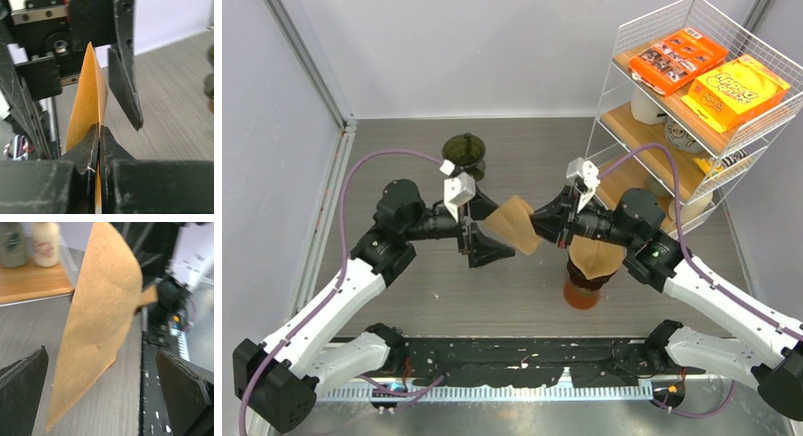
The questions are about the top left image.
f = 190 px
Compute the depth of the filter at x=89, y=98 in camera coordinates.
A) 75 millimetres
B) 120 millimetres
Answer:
B
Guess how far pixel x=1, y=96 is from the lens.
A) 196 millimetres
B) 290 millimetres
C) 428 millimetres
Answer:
C
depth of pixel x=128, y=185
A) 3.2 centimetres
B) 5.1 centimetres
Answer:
A
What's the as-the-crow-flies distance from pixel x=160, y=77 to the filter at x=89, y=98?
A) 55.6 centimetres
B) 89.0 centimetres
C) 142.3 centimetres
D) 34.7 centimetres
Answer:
A
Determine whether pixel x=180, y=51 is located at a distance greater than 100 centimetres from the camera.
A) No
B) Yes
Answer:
A
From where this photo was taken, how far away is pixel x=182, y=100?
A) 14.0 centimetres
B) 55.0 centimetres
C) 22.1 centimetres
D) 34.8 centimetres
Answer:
B
